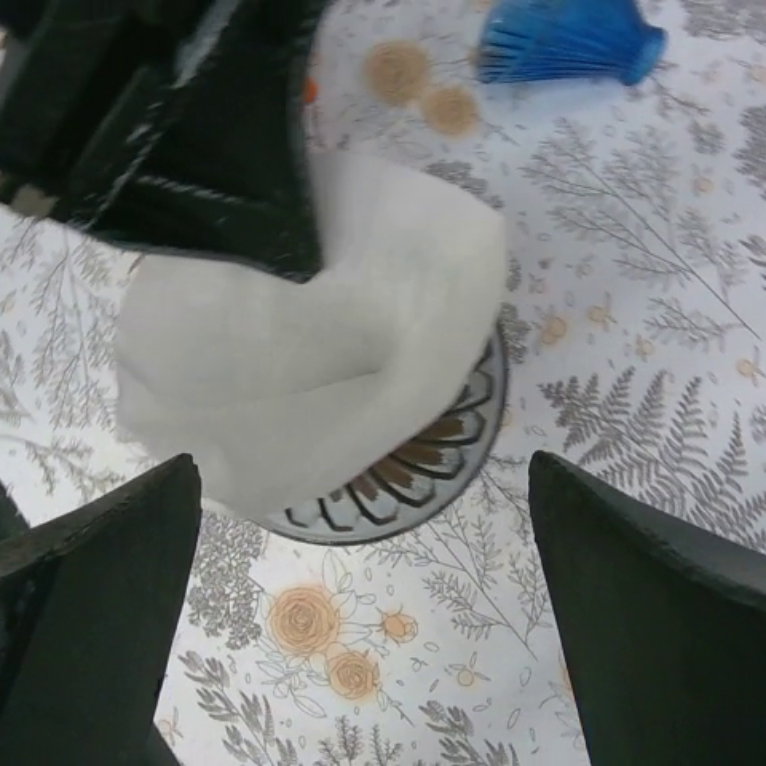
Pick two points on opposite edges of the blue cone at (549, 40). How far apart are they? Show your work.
Actual size ≈ 10.1 cm
Endpoints: (481, 39), (665, 43)
Size in pixels = √((665 - 481)² + (43 - 39)²) = 184 px
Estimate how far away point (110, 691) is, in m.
0.097
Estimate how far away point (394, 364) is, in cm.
21.0
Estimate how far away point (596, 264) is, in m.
0.359
